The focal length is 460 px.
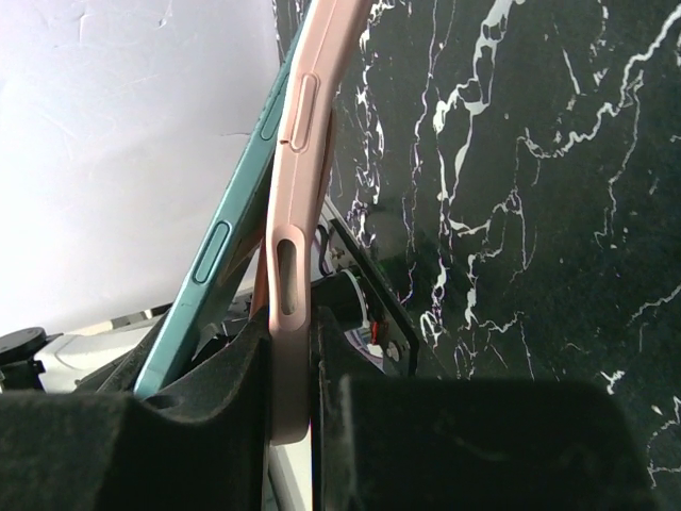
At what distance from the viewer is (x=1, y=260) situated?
60.3cm

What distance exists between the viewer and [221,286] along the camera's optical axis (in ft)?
0.429

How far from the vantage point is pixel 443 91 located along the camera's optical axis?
0.844ft

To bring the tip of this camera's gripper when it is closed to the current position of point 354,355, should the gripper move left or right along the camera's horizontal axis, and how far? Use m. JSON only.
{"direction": "right", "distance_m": 0.018}

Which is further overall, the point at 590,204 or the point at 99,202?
the point at 99,202

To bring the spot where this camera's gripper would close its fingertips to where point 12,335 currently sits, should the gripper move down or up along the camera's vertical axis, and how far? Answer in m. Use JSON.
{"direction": "down", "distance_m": 0.068}

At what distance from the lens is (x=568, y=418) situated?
0.033 m

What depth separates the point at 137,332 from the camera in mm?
456

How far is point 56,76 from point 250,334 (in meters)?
0.538

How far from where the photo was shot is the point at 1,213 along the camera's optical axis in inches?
22.28

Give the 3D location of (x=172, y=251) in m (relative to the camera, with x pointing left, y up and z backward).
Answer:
(0.260, 0.006, -0.703)

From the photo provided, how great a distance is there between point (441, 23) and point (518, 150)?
82mm

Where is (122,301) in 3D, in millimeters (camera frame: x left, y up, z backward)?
(350, -74, -721)

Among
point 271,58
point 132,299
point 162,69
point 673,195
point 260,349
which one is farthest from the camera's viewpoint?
point 132,299

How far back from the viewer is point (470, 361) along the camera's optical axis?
315 millimetres

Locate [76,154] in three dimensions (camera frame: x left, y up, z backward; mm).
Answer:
(332, 126, -560)

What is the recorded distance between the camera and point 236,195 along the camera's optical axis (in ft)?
0.413

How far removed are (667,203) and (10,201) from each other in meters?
0.667

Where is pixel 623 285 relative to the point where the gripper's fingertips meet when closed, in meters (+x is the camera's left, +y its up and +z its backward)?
(-0.124, 0.007, -0.034)

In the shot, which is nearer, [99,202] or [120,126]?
[120,126]

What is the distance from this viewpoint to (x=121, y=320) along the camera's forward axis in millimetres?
740

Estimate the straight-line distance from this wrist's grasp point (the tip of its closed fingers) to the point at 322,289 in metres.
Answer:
0.318

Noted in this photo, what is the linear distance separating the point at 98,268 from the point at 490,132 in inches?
24.54

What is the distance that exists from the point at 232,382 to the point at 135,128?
57.4 centimetres

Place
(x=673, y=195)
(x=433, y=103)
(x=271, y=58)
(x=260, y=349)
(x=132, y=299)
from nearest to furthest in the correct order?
(x=260, y=349) → (x=673, y=195) → (x=433, y=103) → (x=271, y=58) → (x=132, y=299)

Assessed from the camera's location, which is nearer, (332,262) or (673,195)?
(673,195)

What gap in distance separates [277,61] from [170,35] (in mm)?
131
